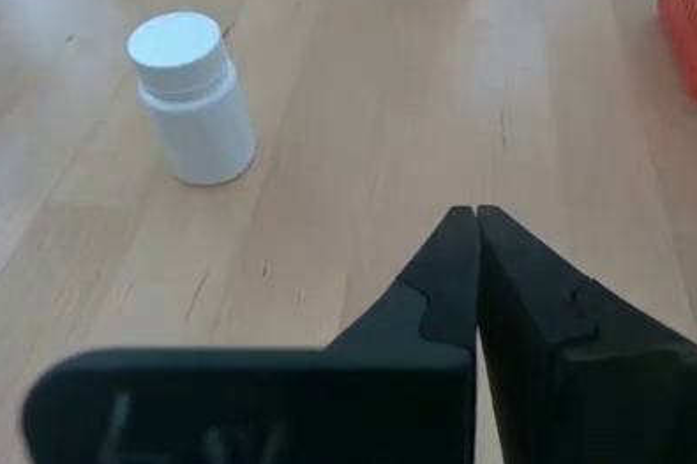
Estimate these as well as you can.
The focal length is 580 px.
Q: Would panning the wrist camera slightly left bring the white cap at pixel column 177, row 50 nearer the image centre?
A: yes
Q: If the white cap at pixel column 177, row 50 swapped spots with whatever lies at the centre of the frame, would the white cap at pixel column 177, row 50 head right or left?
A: right
